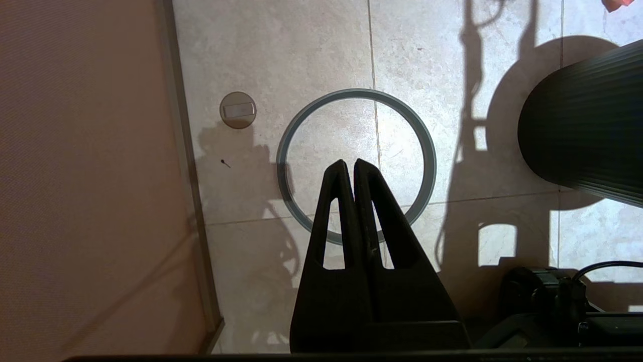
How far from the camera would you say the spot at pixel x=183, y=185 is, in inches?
~19.6 in

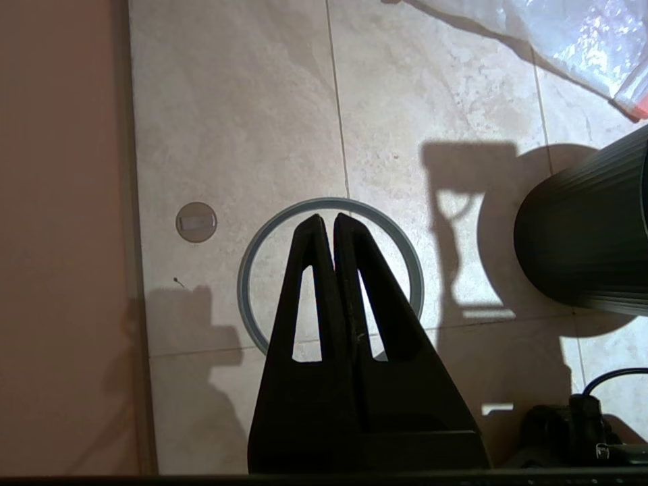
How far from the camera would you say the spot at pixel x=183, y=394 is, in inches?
~23.6 in

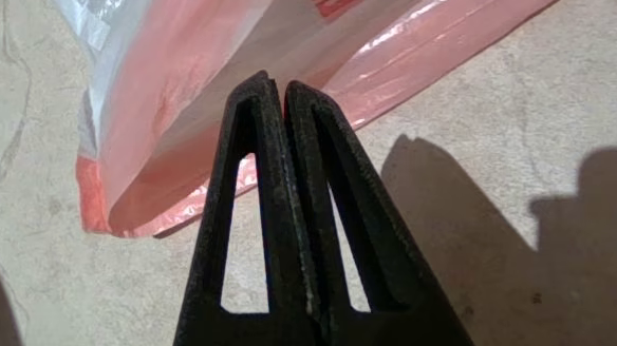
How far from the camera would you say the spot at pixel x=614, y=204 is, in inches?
~6.9 in

